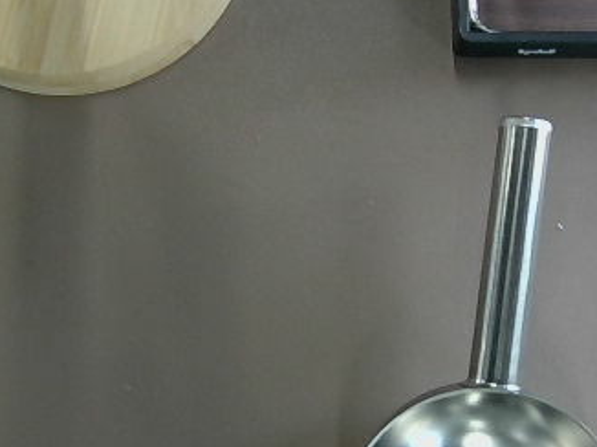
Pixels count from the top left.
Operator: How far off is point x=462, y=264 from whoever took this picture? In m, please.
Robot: It's about 0.337 m away.
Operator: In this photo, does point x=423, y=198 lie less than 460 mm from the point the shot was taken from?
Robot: Yes.
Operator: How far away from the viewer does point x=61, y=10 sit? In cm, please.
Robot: 35.0 cm, roughly.
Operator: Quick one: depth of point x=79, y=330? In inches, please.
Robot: Estimated at 13.2 in.
